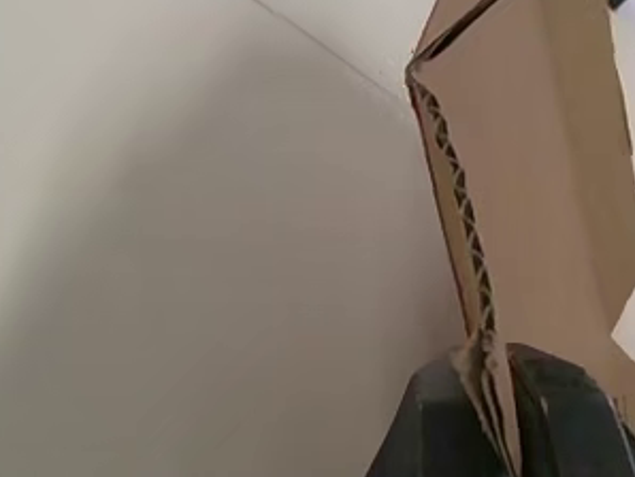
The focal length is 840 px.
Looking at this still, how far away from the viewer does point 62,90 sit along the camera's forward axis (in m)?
0.214

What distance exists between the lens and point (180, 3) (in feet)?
0.898

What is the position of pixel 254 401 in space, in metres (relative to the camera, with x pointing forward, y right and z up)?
(0.186, -0.014, -0.036)

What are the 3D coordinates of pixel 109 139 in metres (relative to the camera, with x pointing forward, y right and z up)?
(0.212, -0.050, 0.024)

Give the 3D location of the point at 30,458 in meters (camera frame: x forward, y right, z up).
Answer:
(0.147, -0.049, -0.038)

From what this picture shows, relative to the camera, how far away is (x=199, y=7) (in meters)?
0.279

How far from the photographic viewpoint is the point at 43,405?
15.5cm

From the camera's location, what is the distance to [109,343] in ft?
0.564

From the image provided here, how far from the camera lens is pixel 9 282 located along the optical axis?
0.168 m

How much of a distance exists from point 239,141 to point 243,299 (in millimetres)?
58

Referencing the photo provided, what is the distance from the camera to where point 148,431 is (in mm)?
165

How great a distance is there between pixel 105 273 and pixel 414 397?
0.400ft

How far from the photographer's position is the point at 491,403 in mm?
74

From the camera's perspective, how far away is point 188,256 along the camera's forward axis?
0.201m
